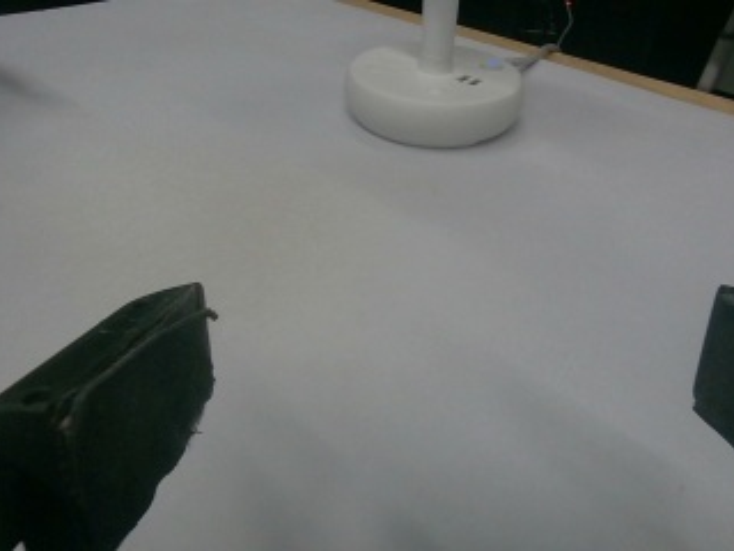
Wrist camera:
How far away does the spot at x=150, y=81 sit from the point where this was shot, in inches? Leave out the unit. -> 14.7
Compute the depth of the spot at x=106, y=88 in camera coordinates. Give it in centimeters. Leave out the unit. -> 36.2
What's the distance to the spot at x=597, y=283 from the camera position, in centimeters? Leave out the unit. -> 21.4
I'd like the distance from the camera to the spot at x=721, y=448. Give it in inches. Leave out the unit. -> 6.0
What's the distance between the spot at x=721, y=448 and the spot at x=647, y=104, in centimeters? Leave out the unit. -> 30.4
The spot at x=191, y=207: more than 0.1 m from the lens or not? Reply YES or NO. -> YES.
